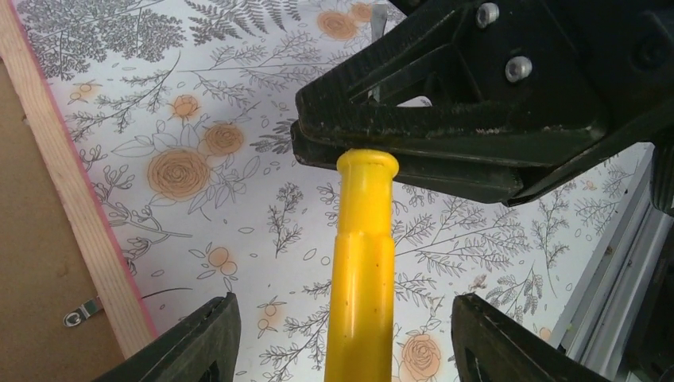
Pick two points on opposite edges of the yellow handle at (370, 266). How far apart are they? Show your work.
Physical size ~ 1.6 cm
Edge pixels: (333, 265), (393, 267)
Size in the image = sqrt((393 - 333)**2 + (267 - 265)**2) = 60 px
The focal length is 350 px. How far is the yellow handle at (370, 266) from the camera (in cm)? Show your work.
Distance from the camera = focal length * physical size / size in the image = 350 * 1.6 / 60 = 9.3 cm
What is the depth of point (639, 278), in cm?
29.7
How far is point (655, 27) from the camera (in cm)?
7.6
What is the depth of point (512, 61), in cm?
9.7
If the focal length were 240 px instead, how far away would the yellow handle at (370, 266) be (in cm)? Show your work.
Distance from the camera = focal length * physical size / size in the image = 240 * 1.6 / 60 = 6.4 cm
